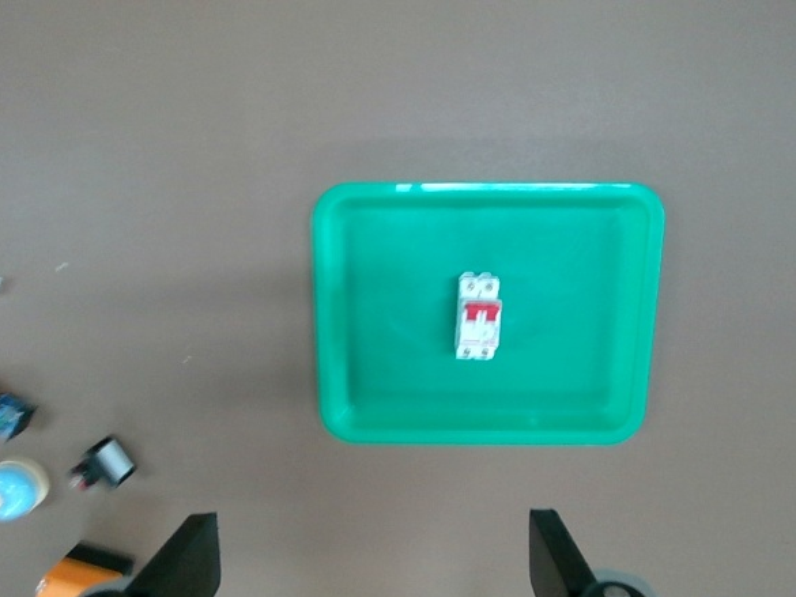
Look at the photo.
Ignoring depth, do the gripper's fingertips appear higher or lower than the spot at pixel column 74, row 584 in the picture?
higher
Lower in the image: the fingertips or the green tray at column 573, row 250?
the fingertips
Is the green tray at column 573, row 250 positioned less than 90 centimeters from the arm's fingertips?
yes
